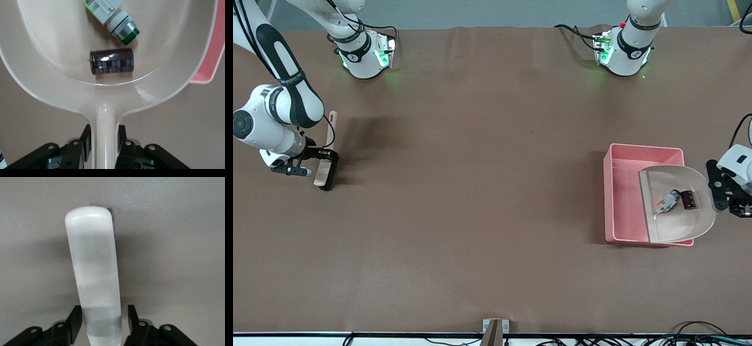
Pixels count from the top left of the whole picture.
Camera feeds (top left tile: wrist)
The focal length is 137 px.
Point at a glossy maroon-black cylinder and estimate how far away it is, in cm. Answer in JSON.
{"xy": [112, 61], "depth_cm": 16.8}
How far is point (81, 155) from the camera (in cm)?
10.0
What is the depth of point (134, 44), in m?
0.172
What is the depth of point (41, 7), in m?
0.157
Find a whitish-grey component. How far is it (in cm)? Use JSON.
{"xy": [111, 18], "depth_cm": 15.8}
